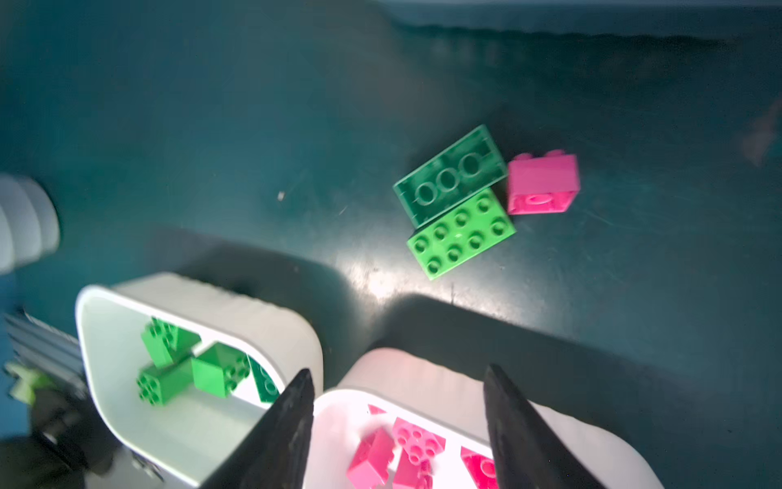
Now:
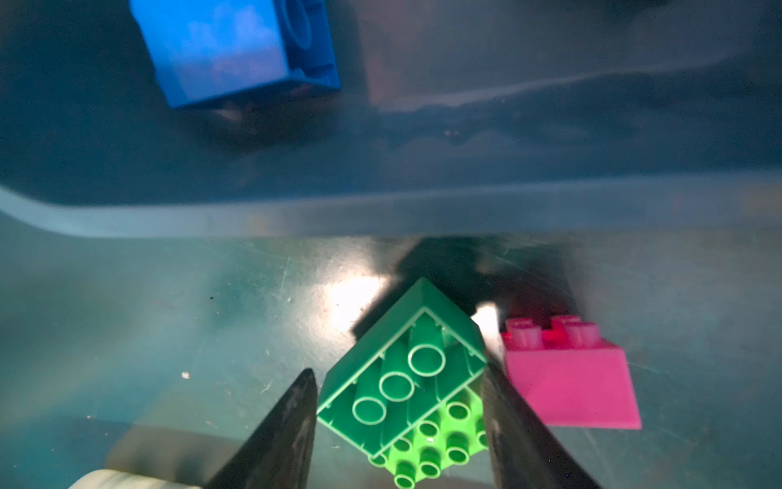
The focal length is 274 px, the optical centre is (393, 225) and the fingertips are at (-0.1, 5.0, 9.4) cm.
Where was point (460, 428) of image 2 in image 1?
[481, 225]
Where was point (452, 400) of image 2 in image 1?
[480, 197]
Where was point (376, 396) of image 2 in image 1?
[433, 184]
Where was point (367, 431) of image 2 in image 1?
[420, 208]
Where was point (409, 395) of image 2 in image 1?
[453, 188]
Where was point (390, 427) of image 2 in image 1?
[435, 208]
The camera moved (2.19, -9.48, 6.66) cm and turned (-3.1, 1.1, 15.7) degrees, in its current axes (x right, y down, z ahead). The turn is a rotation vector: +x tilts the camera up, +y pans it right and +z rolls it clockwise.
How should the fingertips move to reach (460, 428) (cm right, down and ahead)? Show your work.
In image 1: (481, 225)
Lens distortion: small
Without the rotation = (481, 225) rotated by (3.1, -1.1, -15.7) degrees = (470, 187)
Shift in y = 187 - 428 = -241 px
Pixels from centre = 187 - 225 = -38 px
Depth = (focal length · move down - pixels from centre · move ahead) / shift = (274 · (-9.48) - (-38) · 6.66) / (-241) = (-2597.52 - (-253.08)) / (-241) = -2344.44 / (-241) = 9.7 cm
Right of the camera ≈ 2.4 cm
Down from the camera ≈ 6.8 cm
From the fingertips = (right, down, depth) - fingertips = (2.4, 6.8, 9.7) - (-0.1, 5.0, 9.4) = (2.5, 1.8, 0.3) cm
Between the fingers? maybe
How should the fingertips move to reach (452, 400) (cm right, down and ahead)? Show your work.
In image 1: (480, 197)
Lens distortion: small
Without the rotation = (480, 197) rotated by (3.1, -1.1, -15.7) degrees = (462, 160)
Shift in y = 160 - 400 = -240 px
Pixels from centre = 160 - 225 = -65 px
Depth = (focal length · move down - pixels from centre · move ahead) / shift = (274 · (-9.48) - (-65) · 6.66) / (-240) = (-2597.52 - (-432.9)) / (-240) = -2164.62 / (-240) = 9.0 cm
Right of the camera ≈ 2.0 cm
Down from the camera ≈ 5.4 cm
From the fingertips = (right, down, depth) - fingertips = (2.0, 5.4, 9.0) - (-0.1, 5.0, 9.4) = (2.1, 0.4, -0.4) cm
Between the fingers? maybe
